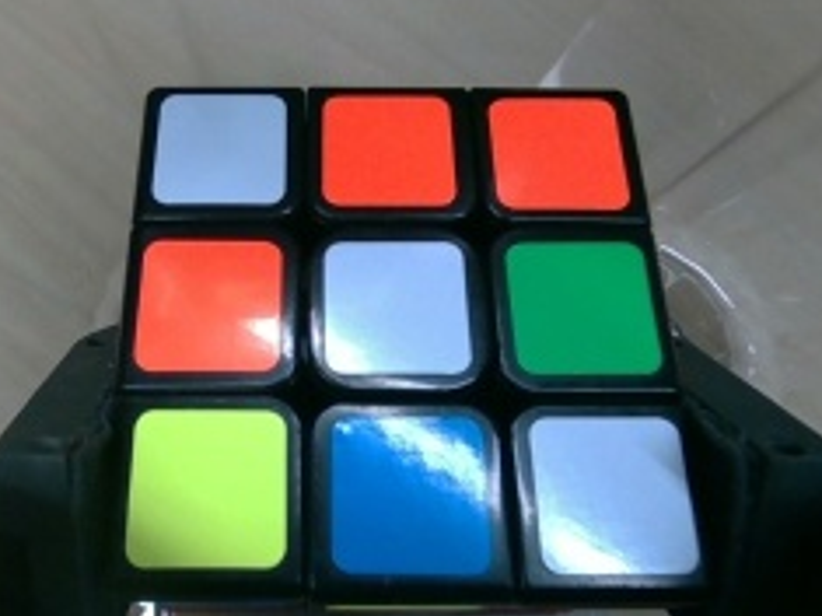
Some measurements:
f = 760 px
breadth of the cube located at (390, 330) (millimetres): 57
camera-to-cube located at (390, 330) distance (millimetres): 80
